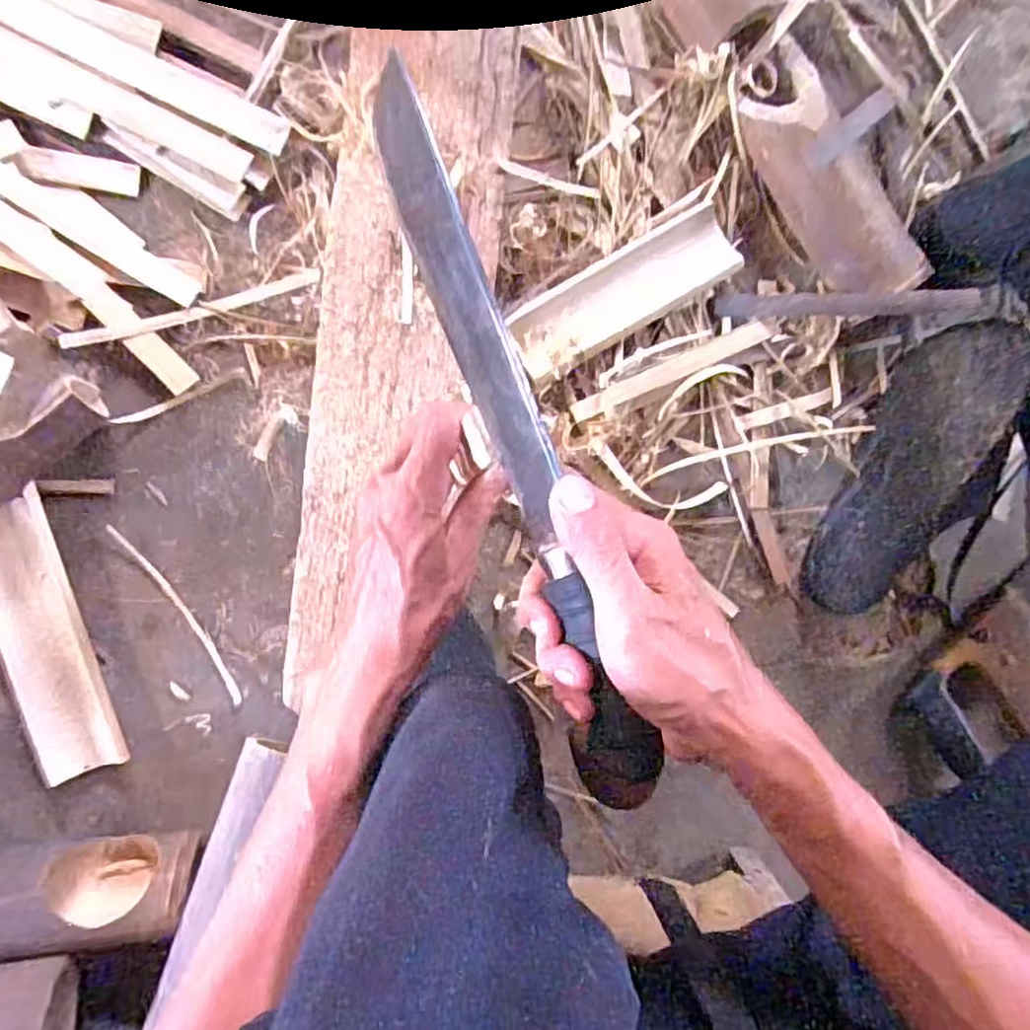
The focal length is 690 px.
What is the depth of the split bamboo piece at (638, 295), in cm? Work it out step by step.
Edges: (520, 353), (723, 235)
Real size across the view ≈ 17.8 cm
Size in the image = √((723 − 520)² + (353 − 235)²) = 235 px
Distance = focal length × real size / size in the image = 690 × 17.8 / 235 = 52.3 cm
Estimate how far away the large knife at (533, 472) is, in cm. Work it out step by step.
Edges: (374, 95), (638, 805)
Real size across the view ≈ 31.4 cm
Size in the image = √((638 − 374)² + (805 − 95)²) = 757 px
Distance = focal length × real size / size in the image = 690 × 31.4 / 757 = 28.6 cm
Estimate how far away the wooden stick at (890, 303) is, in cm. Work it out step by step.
Edges: (714, 303), (1024, 303)
Real size across the view ≈ 24.2 cm
Size in the image = 1024 − 714 = 310 px
Distance = focal length × real size / size in the image = 690 × 24.2 / 310 = 53.9 cm
